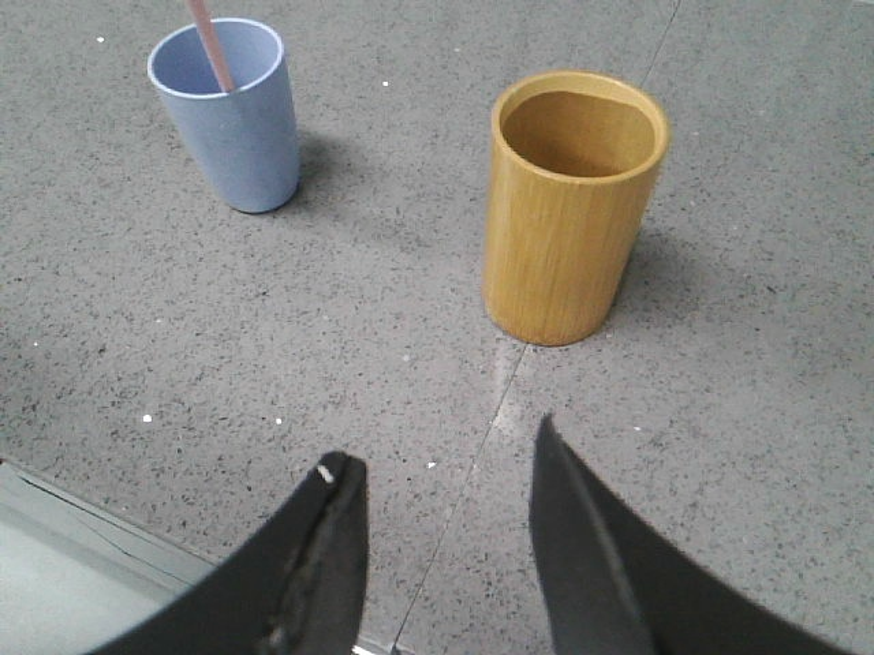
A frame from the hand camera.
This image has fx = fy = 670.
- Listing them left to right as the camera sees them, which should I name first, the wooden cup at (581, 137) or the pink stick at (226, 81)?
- the pink stick
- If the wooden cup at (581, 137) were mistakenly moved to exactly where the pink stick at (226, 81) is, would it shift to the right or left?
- left
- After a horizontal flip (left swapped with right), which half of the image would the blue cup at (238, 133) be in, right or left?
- right
